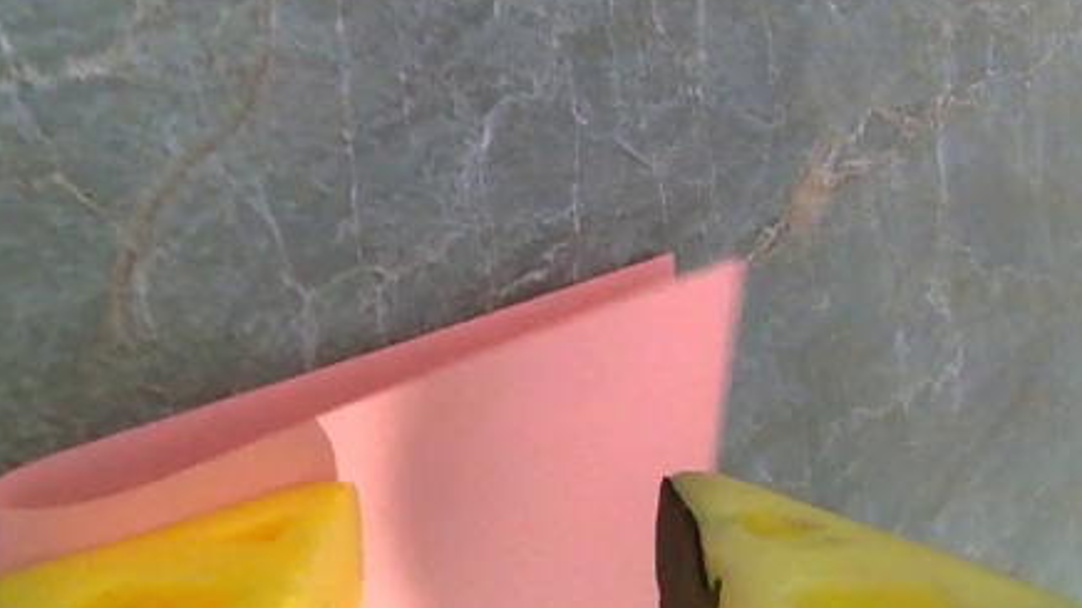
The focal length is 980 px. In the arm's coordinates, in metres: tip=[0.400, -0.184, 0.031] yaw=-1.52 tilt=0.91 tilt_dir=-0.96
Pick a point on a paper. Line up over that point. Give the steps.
Paper: at (507, 442)
Going straight down, the gripper lands at: (379, 486)
Offset right in the picture: about 0.019 m
Offset up in the picture: about 0.000 m
Picture right, in the arm's axes = (cos(yaw), sin(yaw)) = (cos(-1.52), sin(-1.52)) = (0.051, -0.999)
Picture up, in the arm's axes = (-sin(yaw), cos(yaw)) = (0.999, 0.051)
Move = offset right * picture right + offset up * picture up = 0.019 * (0.051, -0.999) + 0.000 * (0.999, 0.051) = (0.001, -0.019) m
Goal = tip + move = (0.400, -0.184) + (0.001, -0.019) = (0.401, -0.203) m
Length of the move = sqrt(0.001^2 + (-0.019)^2) = 0.019 m
Already lined up (within 0.02 m)? 0.019 < 0.02, so yes
